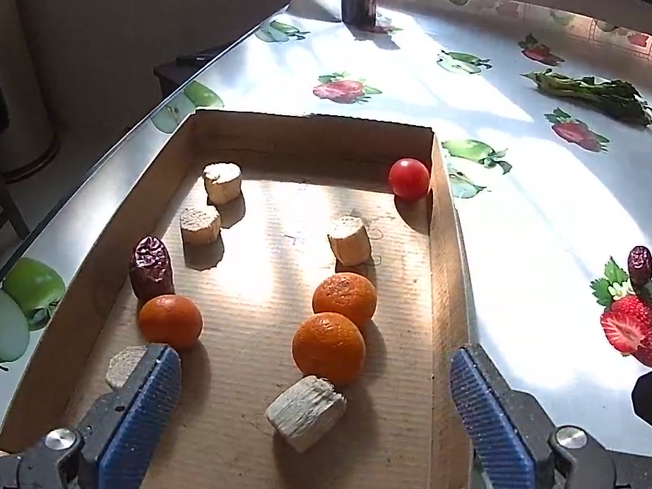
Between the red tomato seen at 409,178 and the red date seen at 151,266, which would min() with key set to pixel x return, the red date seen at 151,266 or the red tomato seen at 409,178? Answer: the red date
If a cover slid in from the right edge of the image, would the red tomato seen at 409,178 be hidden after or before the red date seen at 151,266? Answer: before
